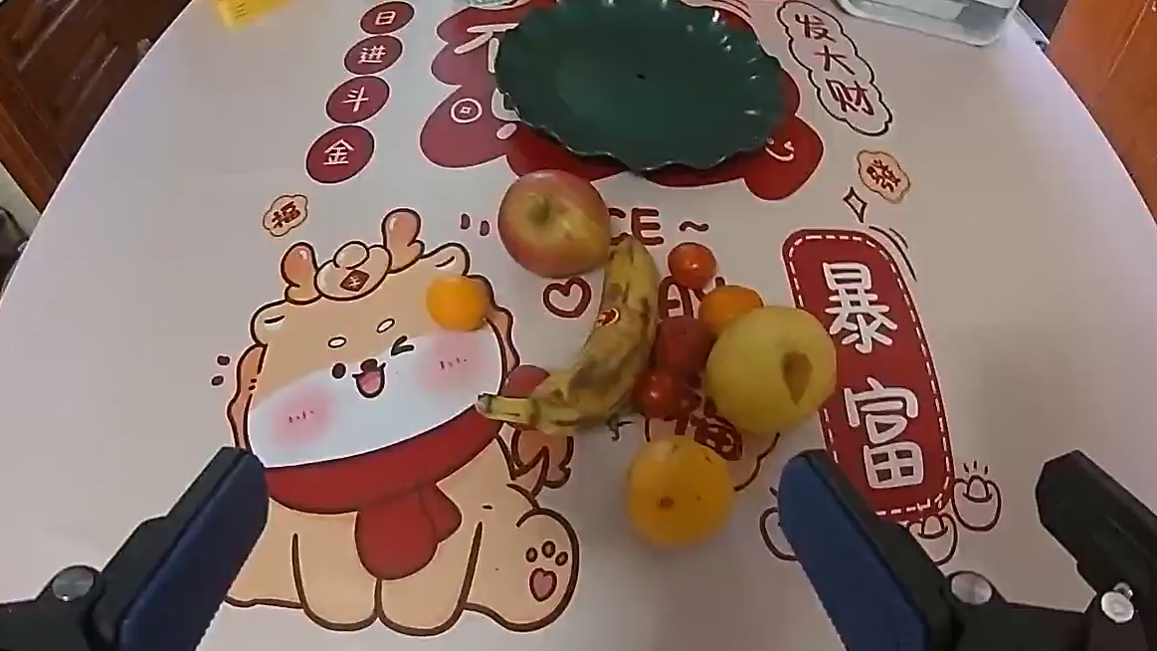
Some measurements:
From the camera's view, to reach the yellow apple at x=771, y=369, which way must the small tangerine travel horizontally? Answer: right
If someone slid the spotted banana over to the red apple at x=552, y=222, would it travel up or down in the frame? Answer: up
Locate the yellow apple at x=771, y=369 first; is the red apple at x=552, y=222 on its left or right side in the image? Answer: left
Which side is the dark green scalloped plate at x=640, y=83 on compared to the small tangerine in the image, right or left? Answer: right
